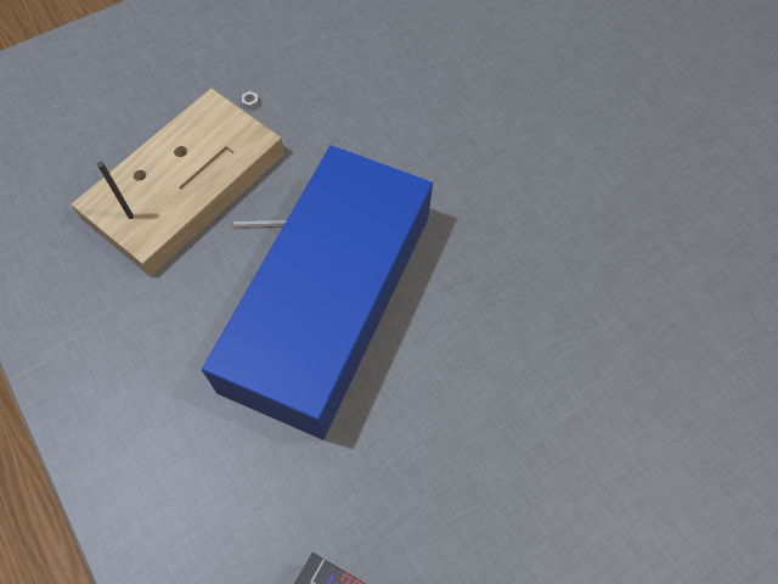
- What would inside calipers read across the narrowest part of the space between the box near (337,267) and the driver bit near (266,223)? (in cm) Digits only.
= 0.5
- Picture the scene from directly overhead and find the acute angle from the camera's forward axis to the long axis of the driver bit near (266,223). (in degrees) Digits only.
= 85
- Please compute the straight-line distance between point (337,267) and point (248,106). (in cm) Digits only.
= 19.5
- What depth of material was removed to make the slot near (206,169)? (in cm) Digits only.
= 0.4
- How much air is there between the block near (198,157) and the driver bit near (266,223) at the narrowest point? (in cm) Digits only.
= 1.5
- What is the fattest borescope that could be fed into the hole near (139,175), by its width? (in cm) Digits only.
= 1.0
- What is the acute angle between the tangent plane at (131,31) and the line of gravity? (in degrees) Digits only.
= 90
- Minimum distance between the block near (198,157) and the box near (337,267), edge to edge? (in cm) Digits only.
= 4.9
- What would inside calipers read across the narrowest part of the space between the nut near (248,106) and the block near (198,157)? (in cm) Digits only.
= 1.2
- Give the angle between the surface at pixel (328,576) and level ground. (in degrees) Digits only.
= 18
